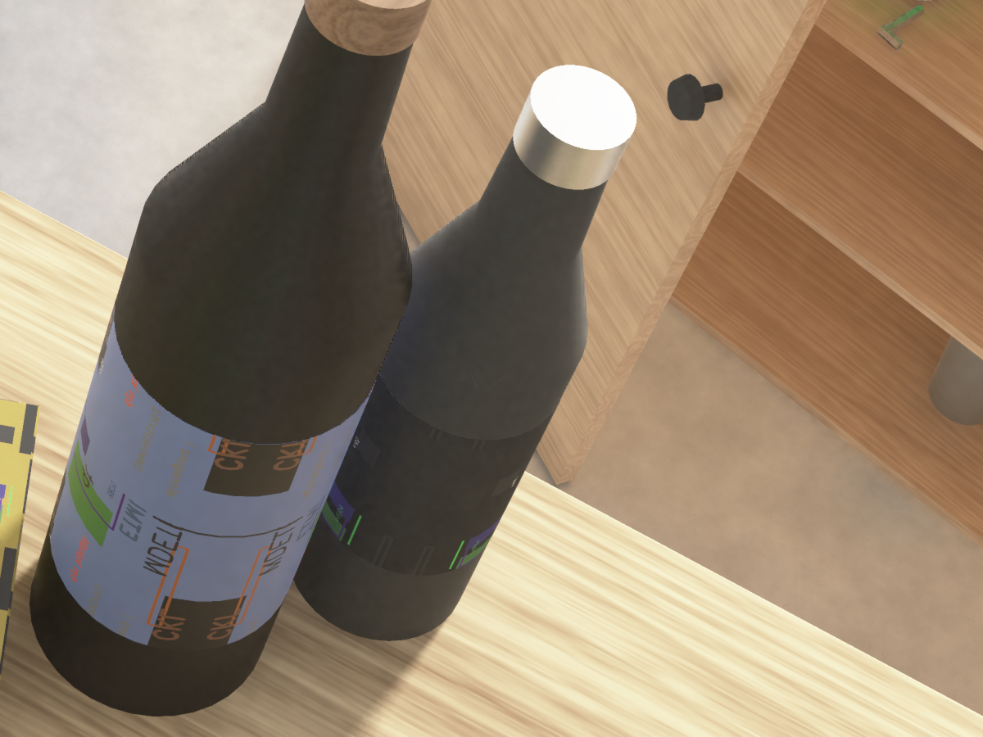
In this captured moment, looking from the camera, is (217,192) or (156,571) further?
(156,571)

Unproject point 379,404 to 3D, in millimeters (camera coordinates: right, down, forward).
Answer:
(-33, 11, 908)

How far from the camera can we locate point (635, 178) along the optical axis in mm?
1891

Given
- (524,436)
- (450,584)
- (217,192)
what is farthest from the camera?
(450,584)

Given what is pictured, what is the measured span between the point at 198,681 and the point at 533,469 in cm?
114.0

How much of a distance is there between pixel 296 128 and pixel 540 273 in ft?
0.38

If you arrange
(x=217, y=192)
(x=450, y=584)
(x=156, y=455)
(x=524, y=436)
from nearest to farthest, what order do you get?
(x=217, y=192) < (x=156, y=455) < (x=524, y=436) < (x=450, y=584)

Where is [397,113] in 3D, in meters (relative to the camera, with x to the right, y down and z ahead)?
(-0.066, -0.179, 2.144)

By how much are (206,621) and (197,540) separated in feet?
0.15

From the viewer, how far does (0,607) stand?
90.3 cm

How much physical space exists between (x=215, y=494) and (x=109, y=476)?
0.04 metres

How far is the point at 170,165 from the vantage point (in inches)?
84.28

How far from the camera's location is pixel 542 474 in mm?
2070

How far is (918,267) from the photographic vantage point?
2061 mm

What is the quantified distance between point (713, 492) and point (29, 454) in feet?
3.94

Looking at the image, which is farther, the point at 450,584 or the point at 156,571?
the point at 450,584

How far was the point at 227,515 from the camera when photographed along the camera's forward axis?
86.0cm

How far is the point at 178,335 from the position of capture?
80.8 cm

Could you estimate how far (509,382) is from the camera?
880 mm

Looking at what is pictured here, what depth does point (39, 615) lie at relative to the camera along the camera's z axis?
946 millimetres

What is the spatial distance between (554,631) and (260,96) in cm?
124.1

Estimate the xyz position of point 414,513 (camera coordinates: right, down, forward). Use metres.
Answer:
(-0.023, 0.044, 0.930)

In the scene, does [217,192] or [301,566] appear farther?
[301,566]
